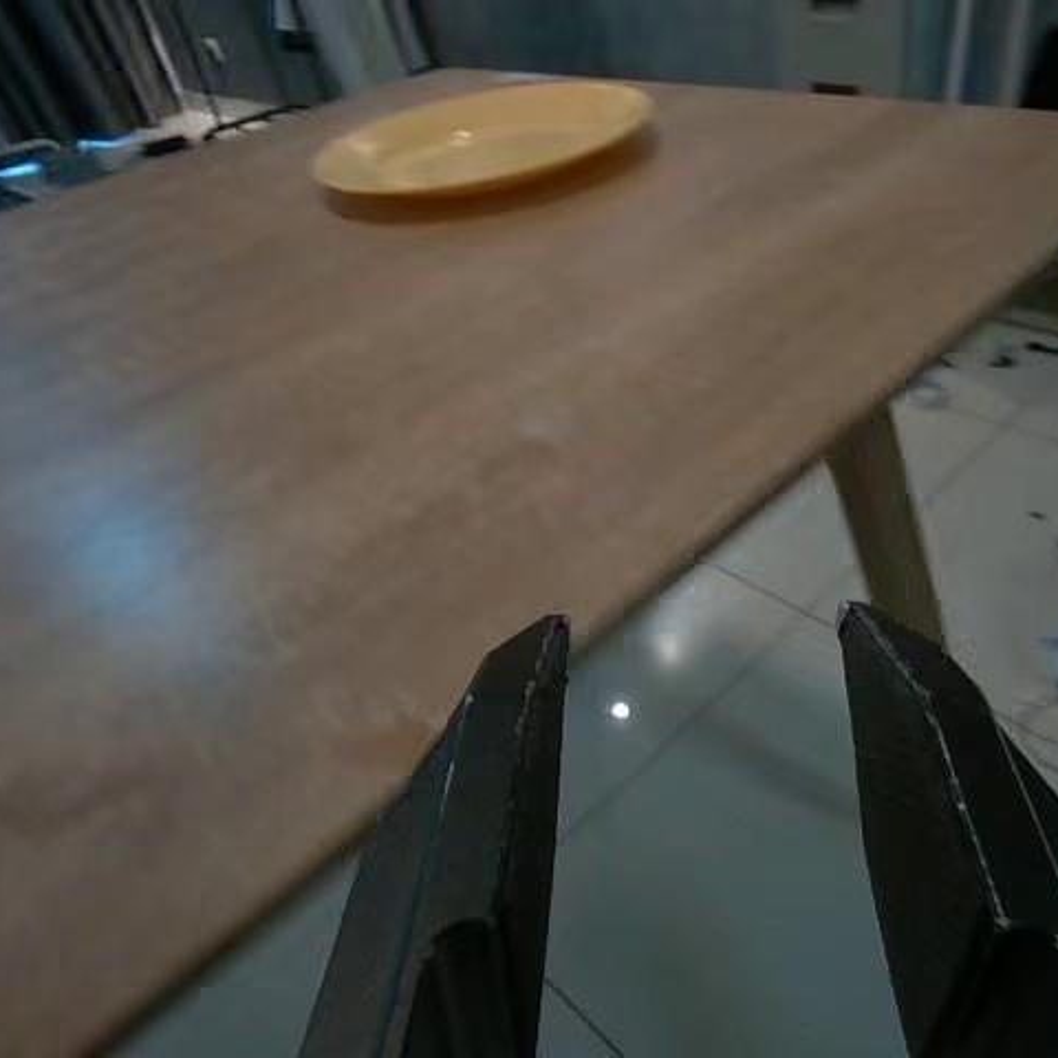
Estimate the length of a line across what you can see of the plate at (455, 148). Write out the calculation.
Real size ≈ 19.0 cm
Endpoints: (314, 177), (653, 109)
Size in the image = sqrt((653 - 314)^2 + (177 - 109)^2) = 346 px
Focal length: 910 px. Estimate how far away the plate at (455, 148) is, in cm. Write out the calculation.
Depth = focal length * real size / size in the image = 910 * 19.0 / 346 = 50.0 cm
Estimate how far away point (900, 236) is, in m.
0.345
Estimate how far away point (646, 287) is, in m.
0.336
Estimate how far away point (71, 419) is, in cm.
32.0
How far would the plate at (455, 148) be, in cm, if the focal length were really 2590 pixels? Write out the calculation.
Depth = focal length * real size / size in the image = 2590 * 19.0 / 346 = 142.2 cm
